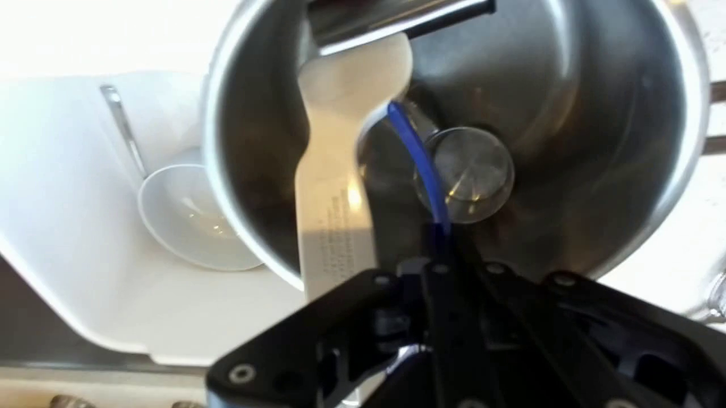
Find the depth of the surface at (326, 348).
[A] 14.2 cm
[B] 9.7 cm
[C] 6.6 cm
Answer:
B
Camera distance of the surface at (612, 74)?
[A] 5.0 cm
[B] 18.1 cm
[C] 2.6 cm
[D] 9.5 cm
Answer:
B
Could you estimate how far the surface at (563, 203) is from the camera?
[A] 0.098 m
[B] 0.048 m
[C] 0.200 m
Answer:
C
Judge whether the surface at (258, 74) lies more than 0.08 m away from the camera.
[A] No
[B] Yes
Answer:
B
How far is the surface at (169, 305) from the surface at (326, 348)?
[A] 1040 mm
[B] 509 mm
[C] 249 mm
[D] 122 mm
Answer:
B
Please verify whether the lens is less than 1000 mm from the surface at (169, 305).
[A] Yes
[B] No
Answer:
A
